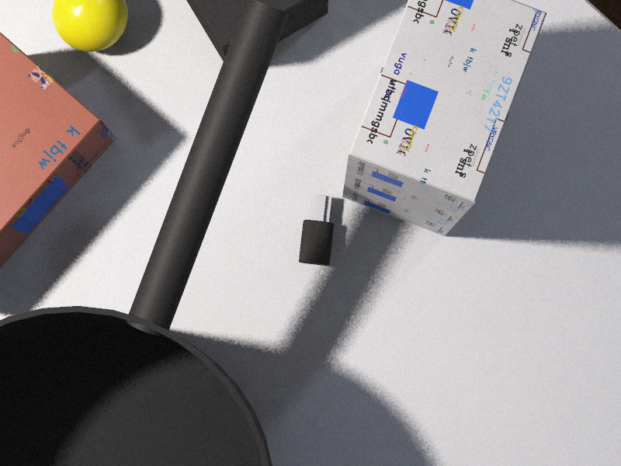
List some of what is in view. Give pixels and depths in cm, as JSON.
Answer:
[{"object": "box", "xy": [440, 108], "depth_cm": 70.3}]

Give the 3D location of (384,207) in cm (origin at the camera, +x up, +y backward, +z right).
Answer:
(1.4, -84.4, 4.1)

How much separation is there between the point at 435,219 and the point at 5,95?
0.240 meters

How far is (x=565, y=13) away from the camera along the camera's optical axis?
880 mm

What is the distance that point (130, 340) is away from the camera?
33.81 inches

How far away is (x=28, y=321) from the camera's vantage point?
0.764 m

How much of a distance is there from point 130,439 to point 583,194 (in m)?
0.294

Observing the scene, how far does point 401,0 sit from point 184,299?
0.215 meters

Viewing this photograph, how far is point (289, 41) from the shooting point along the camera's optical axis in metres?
0.879

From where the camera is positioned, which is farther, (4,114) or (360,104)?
(360,104)

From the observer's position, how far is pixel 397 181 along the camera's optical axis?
727 millimetres

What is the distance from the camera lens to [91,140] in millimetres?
826

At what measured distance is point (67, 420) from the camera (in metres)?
0.855

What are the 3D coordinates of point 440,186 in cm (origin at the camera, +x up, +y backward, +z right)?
(2.1, -70.0, 6.0)

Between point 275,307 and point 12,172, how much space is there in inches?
6.64

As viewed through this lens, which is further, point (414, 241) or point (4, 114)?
point (414, 241)

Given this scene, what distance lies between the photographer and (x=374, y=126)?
0.702 m
